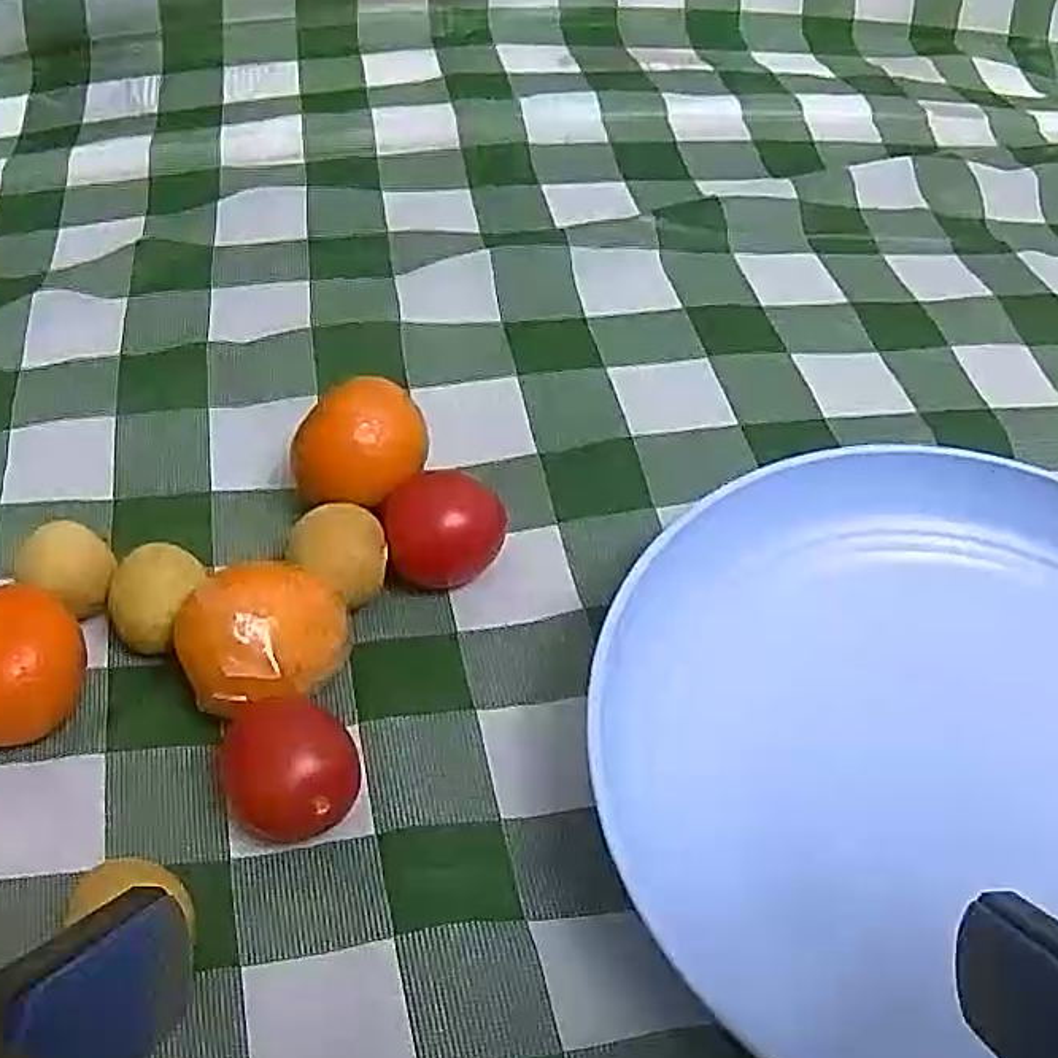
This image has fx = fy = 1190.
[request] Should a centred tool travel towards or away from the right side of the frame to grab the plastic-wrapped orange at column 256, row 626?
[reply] away from
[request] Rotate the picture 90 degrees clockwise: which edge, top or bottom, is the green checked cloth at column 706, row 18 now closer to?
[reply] bottom
